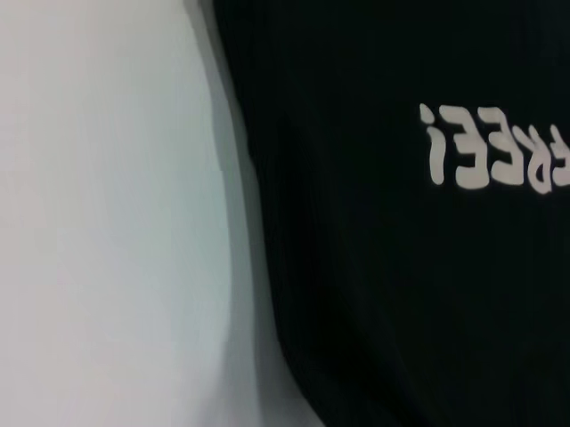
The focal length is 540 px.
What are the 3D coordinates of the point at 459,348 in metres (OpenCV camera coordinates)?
(0.093, 0.068, 0.282)

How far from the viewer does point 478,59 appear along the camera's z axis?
14.90 inches

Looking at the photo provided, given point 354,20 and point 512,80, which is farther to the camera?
point 512,80

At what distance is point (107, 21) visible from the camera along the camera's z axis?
0.219 meters

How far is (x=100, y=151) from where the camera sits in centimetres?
20.4

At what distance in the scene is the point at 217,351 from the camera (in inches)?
8.30

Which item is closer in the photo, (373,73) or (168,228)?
(168,228)

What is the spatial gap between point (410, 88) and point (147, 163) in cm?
17.7

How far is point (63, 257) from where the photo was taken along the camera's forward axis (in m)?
0.187

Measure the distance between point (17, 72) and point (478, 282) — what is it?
250mm

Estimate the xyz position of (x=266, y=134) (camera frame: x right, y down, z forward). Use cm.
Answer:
(-0.6, -3.7, 24.3)

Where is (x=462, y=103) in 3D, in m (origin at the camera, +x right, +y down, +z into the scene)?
(0.117, -0.073, 0.350)

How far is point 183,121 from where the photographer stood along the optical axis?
22.8cm

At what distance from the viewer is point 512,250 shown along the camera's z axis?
0.337 meters

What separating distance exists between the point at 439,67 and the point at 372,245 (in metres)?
0.147

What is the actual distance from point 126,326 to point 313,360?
8.1 cm

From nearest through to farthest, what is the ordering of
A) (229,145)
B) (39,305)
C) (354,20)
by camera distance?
(39,305) < (229,145) < (354,20)

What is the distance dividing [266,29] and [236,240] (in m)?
0.104

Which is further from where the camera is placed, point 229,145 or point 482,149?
point 482,149

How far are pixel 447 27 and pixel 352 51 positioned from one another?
0.346 ft

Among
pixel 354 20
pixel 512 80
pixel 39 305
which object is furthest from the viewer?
pixel 512 80

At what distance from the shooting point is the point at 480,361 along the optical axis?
290mm

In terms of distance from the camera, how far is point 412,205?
29.3cm
